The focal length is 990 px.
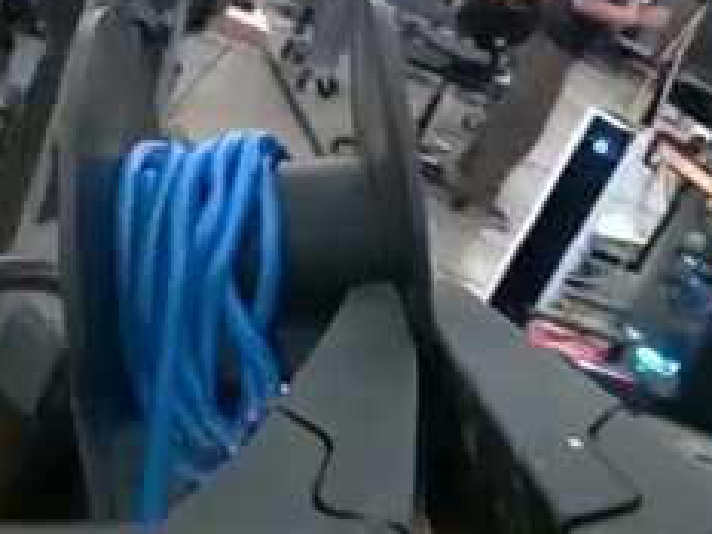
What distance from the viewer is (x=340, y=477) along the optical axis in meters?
0.064

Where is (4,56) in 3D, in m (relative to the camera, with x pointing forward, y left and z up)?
(3.339, 1.237, 0.741)

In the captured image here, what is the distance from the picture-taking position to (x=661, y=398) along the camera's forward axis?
330.7 centimetres

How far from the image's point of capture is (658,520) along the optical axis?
60 millimetres

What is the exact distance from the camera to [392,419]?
0.235 feet

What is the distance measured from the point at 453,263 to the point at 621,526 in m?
3.617

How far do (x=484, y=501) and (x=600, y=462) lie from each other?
0.012 m

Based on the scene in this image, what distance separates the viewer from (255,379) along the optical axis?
121mm

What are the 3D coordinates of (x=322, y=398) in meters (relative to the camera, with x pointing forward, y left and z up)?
(0.075, 0.003, -0.010)

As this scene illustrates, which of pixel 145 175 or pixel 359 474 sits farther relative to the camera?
pixel 145 175

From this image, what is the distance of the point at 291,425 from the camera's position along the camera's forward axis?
0.070 m

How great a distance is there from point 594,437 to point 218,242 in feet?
0.199

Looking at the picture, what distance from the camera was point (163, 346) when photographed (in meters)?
0.120

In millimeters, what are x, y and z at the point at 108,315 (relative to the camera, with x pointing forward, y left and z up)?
(121, 30, -6)

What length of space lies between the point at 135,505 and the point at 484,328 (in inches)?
2.35

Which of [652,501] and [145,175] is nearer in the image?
[652,501]

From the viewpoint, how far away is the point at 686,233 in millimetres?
3585

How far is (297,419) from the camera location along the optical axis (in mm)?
71

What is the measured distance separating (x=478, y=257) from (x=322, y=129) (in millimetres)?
997
